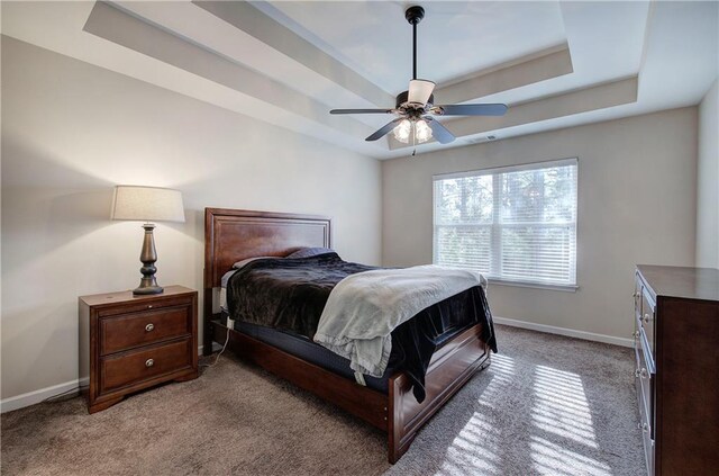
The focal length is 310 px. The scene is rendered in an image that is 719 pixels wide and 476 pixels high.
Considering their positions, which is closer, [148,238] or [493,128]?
[148,238]

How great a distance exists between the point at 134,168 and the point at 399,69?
8.62 ft

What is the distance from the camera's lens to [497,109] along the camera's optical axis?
2262mm

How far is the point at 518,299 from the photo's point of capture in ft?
13.4

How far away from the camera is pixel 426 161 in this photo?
16.1 feet

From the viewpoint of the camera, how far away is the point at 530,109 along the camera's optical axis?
3549mm

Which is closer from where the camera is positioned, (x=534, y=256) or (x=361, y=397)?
(x=361, y=397)

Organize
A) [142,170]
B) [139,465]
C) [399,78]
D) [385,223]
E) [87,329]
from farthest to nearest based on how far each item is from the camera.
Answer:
[385,223] → [399,78] → [142,170] → [87,329] → [139,465]

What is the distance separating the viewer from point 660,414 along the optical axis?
1255 mm

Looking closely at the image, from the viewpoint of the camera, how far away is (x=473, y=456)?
1.73 m

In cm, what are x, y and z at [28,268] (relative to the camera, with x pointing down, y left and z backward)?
(21, 232, -220)

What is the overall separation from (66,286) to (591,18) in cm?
423

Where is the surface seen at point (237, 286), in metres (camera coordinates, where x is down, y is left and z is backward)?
(0.43, 1.09, -2.81)

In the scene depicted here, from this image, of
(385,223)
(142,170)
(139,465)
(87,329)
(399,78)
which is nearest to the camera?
(139,465)

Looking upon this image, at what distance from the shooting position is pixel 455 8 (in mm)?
2320

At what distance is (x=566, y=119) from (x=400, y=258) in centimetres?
294

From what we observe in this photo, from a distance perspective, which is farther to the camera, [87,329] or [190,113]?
[190,113]

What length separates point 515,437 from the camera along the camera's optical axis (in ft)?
6.23

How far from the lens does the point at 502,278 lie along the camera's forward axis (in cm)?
418

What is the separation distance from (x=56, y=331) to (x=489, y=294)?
4.49m

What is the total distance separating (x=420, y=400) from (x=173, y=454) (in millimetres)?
1395

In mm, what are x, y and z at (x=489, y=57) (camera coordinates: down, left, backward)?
(-1710, -1235, -2986)

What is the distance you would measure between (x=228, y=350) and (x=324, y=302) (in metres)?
1.64
